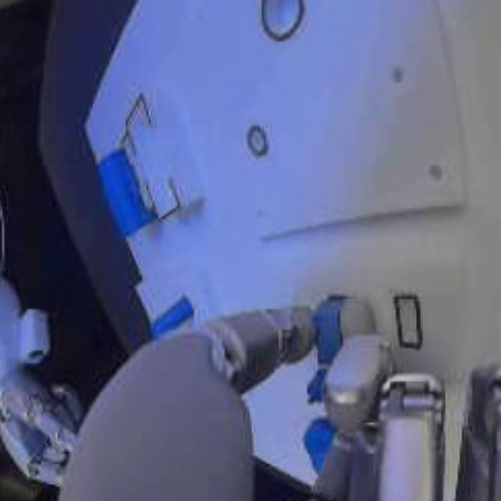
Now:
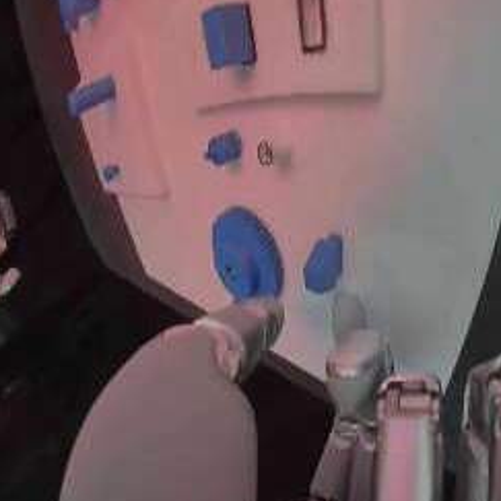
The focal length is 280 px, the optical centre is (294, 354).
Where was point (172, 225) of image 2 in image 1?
[252, 419]
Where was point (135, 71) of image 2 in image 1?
[209, 298]
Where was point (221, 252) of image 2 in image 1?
[316, 461]
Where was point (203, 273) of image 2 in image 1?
[286, 458]
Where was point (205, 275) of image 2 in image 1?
[288, 459]
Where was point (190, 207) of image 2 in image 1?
[275, 412]
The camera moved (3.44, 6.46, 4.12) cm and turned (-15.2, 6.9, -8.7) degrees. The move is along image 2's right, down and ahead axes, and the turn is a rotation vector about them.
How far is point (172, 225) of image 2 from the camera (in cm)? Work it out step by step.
Same point in image 1: (252, 419)
Lens distortion: too large to triangulate
Depth by eye ≈ 23.2 cm
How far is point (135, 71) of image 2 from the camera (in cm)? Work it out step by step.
Same point in image 1: (209, 298)
Lens distortion: too large to triangulate
Depth by eye ≈ 14.1 cm
